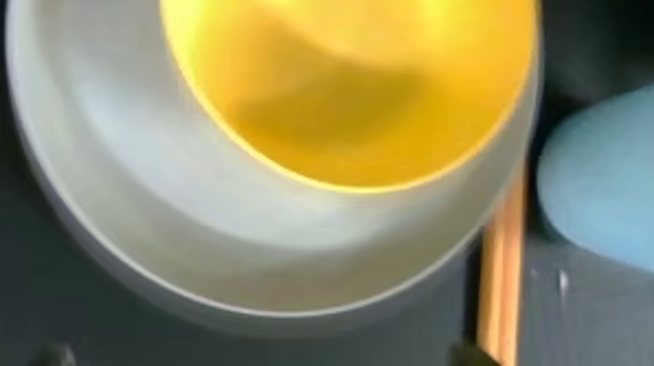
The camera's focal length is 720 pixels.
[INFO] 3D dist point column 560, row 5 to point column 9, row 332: 0.243 m.
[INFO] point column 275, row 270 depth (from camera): 0.252 m.
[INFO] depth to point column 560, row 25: 0.296 m.
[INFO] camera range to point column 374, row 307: 0.269 m.
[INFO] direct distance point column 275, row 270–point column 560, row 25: 0.155 m.
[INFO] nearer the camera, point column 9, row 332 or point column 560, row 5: Point column 9, row 332.
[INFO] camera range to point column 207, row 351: 0.250 m.
